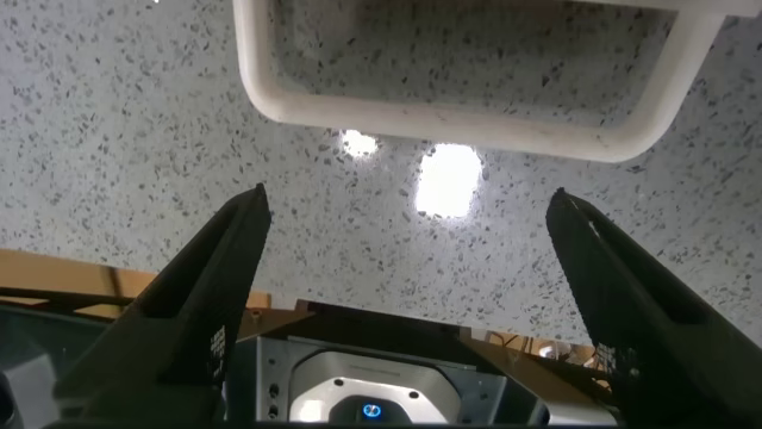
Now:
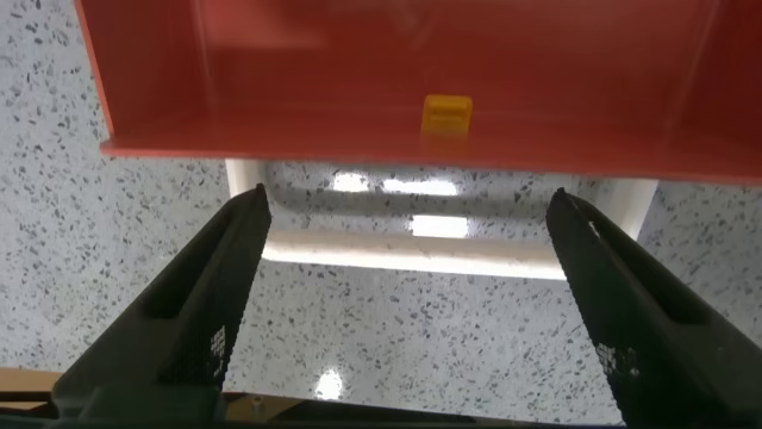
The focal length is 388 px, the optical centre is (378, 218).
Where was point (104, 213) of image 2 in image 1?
[102, 79]
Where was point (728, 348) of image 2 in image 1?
on the gripper
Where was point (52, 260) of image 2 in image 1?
[49, 131]
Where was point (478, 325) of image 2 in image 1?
[488, 228]
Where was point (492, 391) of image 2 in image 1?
[495, 302]
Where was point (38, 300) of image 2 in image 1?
[35, 177]
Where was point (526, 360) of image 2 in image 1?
[535, 270]
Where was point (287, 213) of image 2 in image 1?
[296, 87]
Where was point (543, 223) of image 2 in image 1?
[569, 113]
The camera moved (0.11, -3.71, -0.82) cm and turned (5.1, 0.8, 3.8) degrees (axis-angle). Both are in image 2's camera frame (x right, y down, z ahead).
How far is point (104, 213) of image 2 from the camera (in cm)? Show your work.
In image 1: (102, 79)
Lens distortion: small
Corrected for the turn = (102, 79) rotated by (-5.1, -0.8, -3.8) degrees = (94, 134)
Shift in y = 134 − 213 = -79 px
Pixels from centre = 134 − 218 = -84 px
Depth = (focal length × move down − pixels from centre × move ahead) / shift = (388 × (-3.71) − (-84) × (-0.82)) / (-79) = (-1439.48 − 68.88) / (-79) = -1508.36 / (-79) = 19.1 cm
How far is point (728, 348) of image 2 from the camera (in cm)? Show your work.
In image 1: it moves with the camera, so can't triangulate
Estimated depth ≈ 6.9 cm
